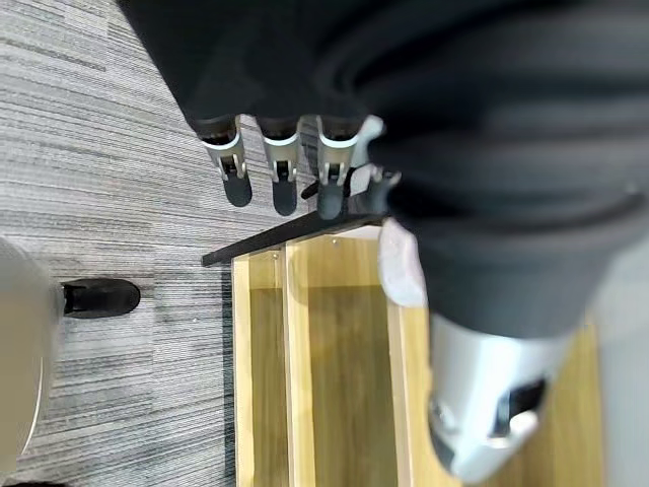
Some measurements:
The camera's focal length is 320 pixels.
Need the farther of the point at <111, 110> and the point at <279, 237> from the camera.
point at <111, 110>
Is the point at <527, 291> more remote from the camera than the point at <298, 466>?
no
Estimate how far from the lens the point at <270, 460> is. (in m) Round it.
0.57
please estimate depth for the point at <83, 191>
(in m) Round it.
0.53
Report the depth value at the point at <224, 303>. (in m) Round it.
0.65
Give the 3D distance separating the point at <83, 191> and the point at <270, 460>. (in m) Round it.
0.56
